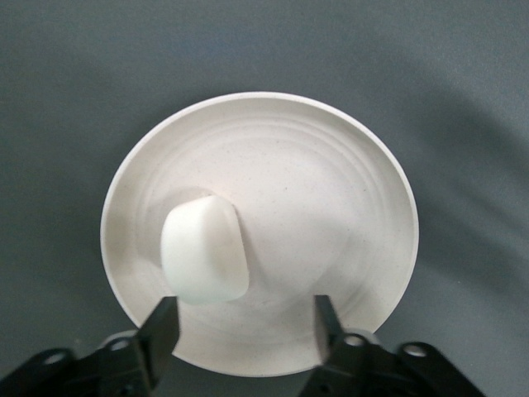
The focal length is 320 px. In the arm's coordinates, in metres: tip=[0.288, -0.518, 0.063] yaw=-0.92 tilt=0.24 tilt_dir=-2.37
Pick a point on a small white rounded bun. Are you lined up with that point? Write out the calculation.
Small white rounded bun: pixel (205, 248)
Going straight down, the gripper lands at: (248, 269)
Gap right in the picture ≈ -0.023 m
Gap up in the picture ≈ 0.029 m
Picture right, in the arm's axes = (cos(yaw), sin(yaw)) = (cos(-0.92), sin(-0.92)) = (0.606, -0.796)
Picture up, in the arm's axes = (-sin(yaw), cos(yaw)) = (0.796, 0.606)
Move = gap right × picture right + gap up × picture up = -0.023 × (0.606, -0.796) + 0.029 × (0.796, 0.606) = (0.009, 0.036) m
New position = tip + move = (0.288, -0.518) + (0.009, 0.036) = (0.297, -0.482) m
Length of the move = √(0.009² + 0.036²) = 0.037 m
Lined up (within 0.02 m)? 0.037 ≥ 0.02, so no
